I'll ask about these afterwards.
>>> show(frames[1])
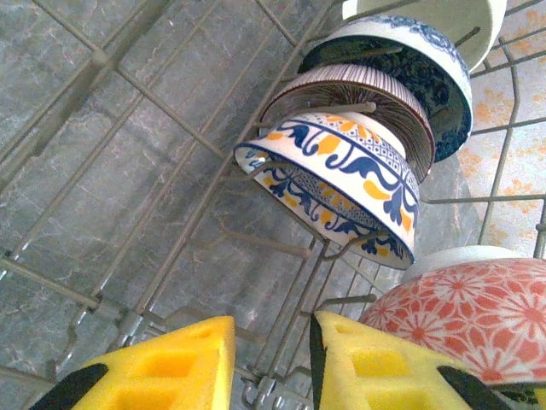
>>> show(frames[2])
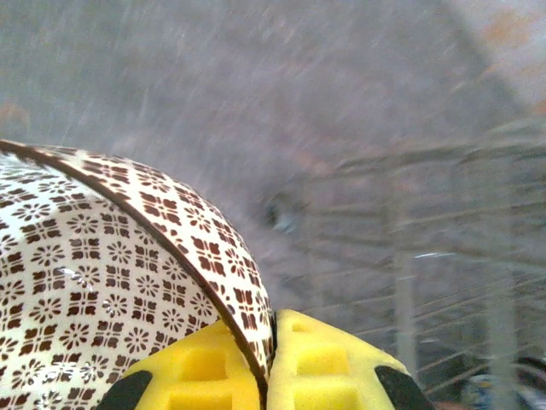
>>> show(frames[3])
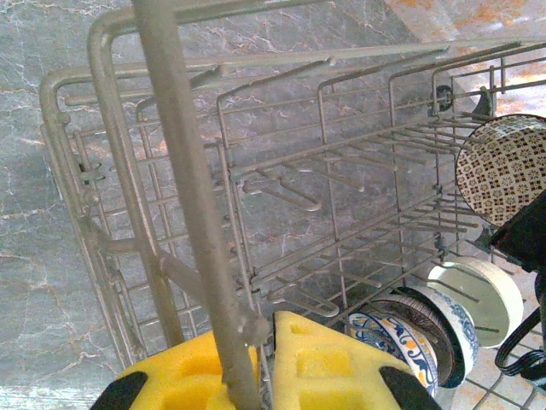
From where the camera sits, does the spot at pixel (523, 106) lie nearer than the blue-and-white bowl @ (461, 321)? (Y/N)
N.
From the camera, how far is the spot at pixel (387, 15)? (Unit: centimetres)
42.2 cm.
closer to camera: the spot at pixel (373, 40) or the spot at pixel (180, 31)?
The spot at pixel (180, 31).
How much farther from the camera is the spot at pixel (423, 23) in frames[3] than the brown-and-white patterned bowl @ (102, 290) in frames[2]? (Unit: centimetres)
30.9 cm.
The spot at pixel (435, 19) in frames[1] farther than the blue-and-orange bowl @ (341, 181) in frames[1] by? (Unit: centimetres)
10.9 cm.
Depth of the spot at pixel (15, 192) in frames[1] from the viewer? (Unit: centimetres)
17.9 cm.
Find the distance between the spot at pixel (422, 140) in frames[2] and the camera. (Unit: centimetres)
40.8 cm.
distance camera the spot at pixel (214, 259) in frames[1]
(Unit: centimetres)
24.4 cm.
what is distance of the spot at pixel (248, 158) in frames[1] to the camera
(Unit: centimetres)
20.5 cm.
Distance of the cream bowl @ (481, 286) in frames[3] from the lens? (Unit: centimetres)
41.5 cm.
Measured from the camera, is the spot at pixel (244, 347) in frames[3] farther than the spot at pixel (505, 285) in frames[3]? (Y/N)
N.
